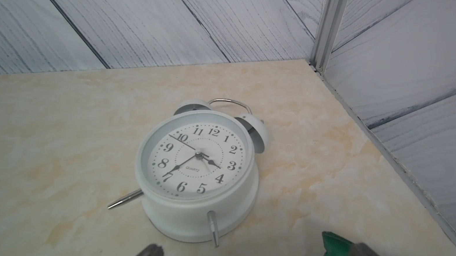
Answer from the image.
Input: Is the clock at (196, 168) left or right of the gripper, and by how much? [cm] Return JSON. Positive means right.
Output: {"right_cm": -5.1}
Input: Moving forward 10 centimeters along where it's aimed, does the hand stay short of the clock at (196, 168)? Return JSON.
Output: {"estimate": false}
